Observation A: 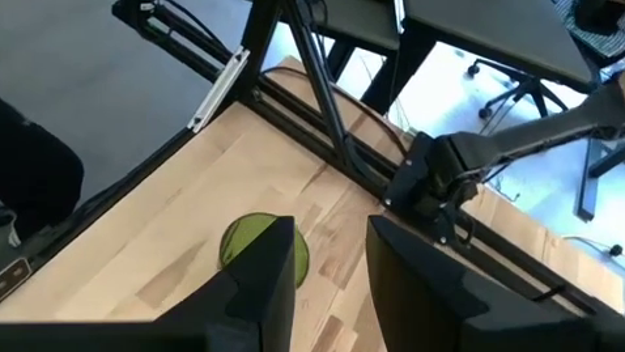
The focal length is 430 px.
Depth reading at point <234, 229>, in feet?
Somewhere near 1.4 feet.
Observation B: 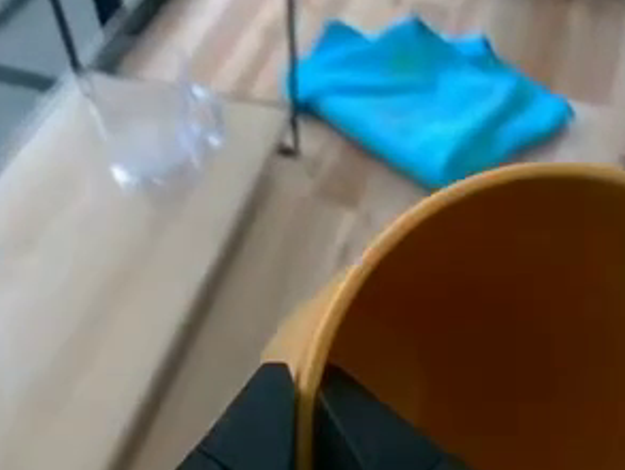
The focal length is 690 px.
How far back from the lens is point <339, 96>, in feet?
Maybe 2.0 feet.
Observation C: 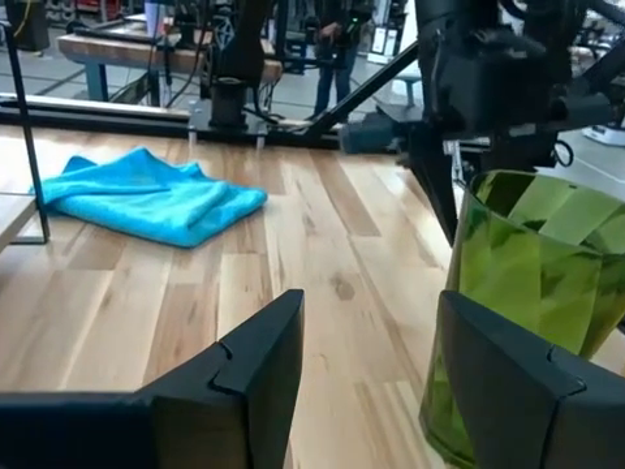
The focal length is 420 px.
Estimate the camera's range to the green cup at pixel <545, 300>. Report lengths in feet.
Roughly 0.6 feet.
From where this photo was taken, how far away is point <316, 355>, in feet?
1.0 feet from the camera.
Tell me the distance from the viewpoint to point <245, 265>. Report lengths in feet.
Roughly 1.3 feet.
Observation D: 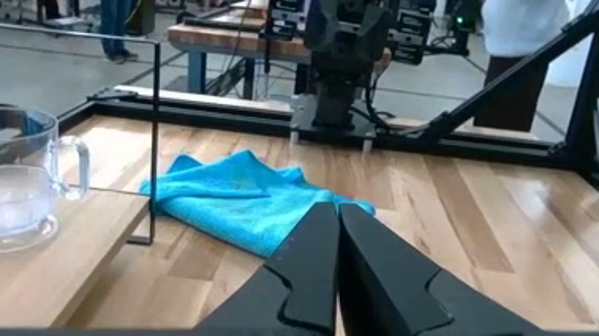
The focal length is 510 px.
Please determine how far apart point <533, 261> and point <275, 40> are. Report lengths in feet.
Straight line: 4.8 feet.
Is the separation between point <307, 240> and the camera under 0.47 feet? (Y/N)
Y
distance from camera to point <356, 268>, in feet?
It's 0.3 feet away.
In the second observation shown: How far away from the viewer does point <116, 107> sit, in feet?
Its depth is about 1.9 feet.
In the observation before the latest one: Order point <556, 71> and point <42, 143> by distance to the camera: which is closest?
Point <556, 71> is closer.
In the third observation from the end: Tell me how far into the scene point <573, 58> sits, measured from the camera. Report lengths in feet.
About 2.2 feet from the camera.
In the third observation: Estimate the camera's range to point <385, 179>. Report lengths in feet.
Roughly 2.2 feet.
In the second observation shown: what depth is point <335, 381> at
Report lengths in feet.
It's about 0.3 feet away.
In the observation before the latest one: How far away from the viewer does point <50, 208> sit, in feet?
Close to 1.4 feet.
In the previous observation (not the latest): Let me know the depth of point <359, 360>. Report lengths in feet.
Its depth is about 1.0 feet.
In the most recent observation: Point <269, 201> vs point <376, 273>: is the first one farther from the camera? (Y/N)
Y
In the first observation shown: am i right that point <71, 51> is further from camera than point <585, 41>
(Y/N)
N
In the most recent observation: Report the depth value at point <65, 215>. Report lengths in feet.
1.3 feet or so.
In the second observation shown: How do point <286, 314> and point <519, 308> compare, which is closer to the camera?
The nearer one is point <519, 308>.
